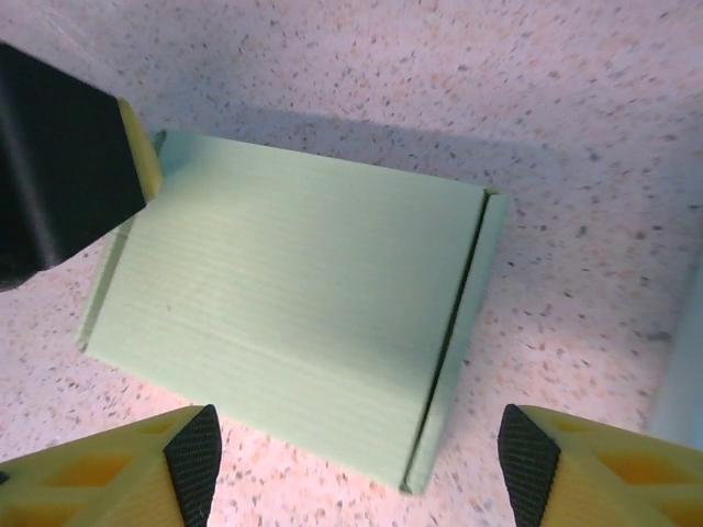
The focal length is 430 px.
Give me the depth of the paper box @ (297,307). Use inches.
6.1 inches
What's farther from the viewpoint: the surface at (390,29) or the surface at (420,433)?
The surface at (390,29)
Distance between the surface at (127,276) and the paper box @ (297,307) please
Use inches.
3.1 inches
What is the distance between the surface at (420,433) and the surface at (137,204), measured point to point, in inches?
4.7 inches
